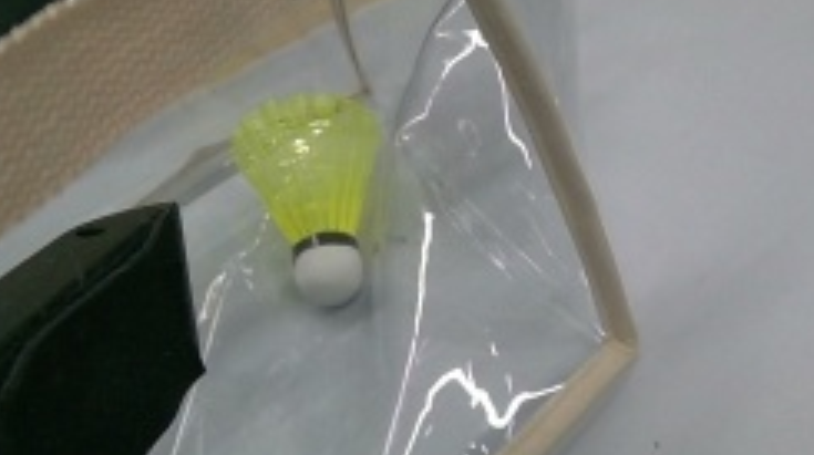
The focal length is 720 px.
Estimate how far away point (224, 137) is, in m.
0.377
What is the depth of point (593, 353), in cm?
24.9
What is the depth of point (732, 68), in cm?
36.4
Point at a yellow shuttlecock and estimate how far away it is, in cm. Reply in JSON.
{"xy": [307, 141], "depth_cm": 29.2}
